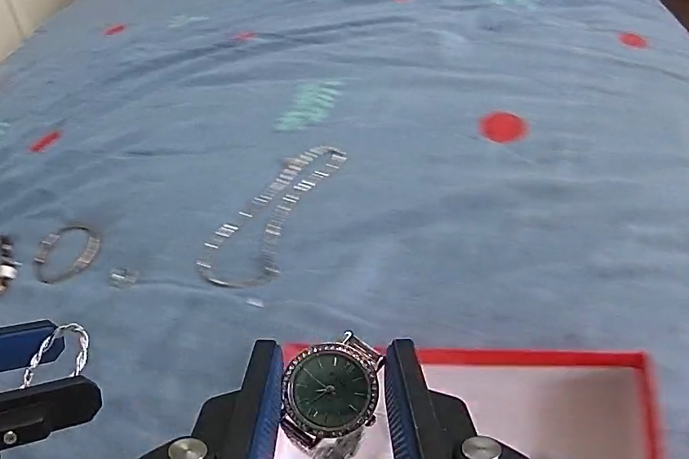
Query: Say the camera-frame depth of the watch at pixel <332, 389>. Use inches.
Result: 5 in
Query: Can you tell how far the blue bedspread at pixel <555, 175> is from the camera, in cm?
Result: 39 cm
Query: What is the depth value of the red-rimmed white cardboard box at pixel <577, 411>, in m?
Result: 0.25 m
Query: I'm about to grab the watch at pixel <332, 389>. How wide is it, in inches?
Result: 1 in
